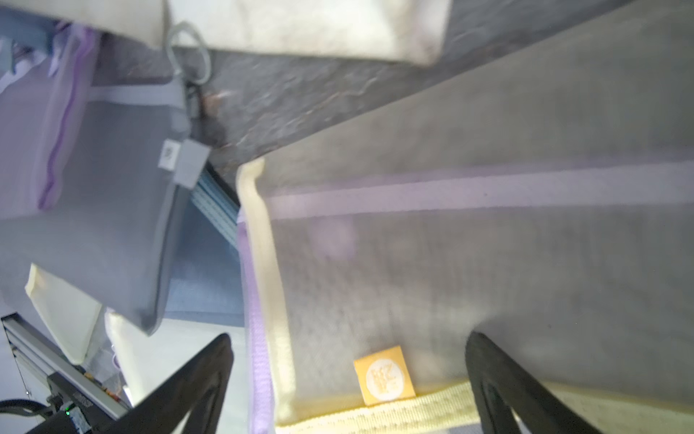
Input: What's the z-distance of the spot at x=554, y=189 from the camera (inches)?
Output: 3.0 inches
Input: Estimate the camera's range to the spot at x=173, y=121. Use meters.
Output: 0.123 meters
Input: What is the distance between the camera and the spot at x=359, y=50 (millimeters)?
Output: 88 millimeters
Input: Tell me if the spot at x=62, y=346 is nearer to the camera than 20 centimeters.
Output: No
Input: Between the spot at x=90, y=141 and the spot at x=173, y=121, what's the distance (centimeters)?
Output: 6.4 centimeters
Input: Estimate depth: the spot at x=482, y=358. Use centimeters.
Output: 8.4 centimeters
